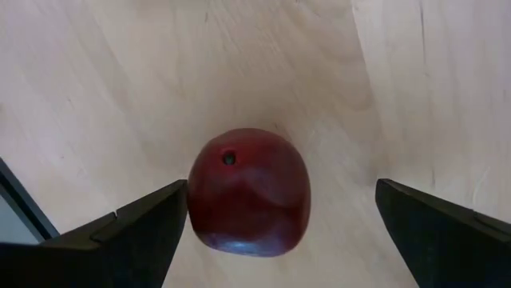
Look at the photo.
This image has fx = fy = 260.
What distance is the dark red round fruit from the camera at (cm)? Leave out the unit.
7.7
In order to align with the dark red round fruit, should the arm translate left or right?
left
